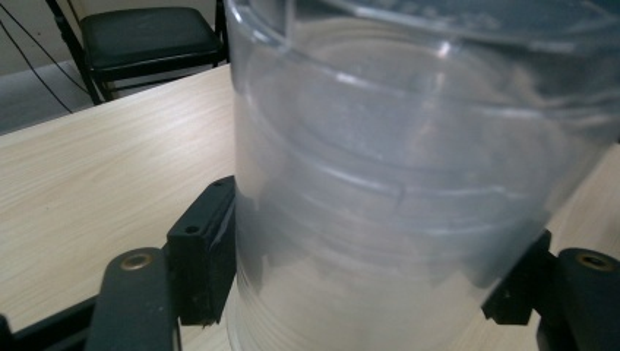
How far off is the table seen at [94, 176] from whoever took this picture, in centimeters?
26.9
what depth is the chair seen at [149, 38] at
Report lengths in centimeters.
93.3
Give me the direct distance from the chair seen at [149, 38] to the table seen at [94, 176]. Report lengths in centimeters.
82.9
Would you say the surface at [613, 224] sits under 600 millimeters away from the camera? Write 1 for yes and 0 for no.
1
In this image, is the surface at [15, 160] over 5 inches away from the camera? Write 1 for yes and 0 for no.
1
